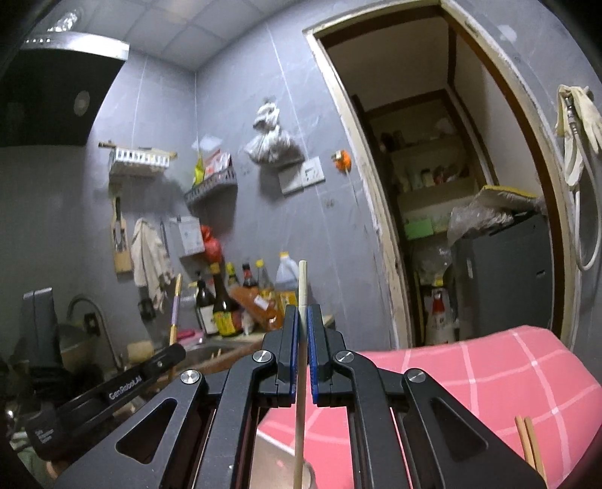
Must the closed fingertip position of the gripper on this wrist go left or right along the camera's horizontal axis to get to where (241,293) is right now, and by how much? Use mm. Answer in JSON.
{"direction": "left", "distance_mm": 191}

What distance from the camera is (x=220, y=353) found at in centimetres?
70.5

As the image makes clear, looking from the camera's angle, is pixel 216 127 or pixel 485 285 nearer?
pixel 485 285

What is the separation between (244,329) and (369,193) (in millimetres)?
631

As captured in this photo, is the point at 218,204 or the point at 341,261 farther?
the point at 218,204

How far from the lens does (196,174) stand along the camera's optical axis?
36.70 inches

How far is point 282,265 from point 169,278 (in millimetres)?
453

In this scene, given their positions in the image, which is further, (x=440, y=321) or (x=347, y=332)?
(x=440, y=321)

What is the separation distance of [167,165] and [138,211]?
221 millimetres

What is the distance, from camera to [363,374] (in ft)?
0.222

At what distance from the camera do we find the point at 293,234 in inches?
33.11

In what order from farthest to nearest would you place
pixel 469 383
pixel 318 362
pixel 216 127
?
pixel 216 127, pixel 469 383, pixel 318 362

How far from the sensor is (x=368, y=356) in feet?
1.302

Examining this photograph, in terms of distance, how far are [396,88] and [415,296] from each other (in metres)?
1.771

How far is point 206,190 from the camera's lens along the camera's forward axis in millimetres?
896

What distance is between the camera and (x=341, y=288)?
30.34 inches

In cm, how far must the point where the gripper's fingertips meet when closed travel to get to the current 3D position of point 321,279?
68.1

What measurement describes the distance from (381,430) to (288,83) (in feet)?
3.475

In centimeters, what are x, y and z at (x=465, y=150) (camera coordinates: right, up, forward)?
(139.4, 84.1, 142.5)

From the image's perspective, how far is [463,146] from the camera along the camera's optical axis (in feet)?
4.640

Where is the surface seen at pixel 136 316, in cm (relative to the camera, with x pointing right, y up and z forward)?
(-59.0, -23.9, 66.5)

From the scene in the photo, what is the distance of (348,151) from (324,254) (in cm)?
36.4

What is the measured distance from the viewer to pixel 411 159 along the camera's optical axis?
5.702ft

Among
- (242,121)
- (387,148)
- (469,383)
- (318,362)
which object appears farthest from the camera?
(387,148)

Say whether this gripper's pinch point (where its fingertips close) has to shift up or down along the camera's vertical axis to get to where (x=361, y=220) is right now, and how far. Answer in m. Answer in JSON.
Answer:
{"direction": "up", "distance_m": 0.134}

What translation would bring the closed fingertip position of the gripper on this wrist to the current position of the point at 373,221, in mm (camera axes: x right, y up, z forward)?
(237, 131, 574)

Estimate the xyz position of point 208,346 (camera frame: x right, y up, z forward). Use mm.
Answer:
(-318, -335, 725)
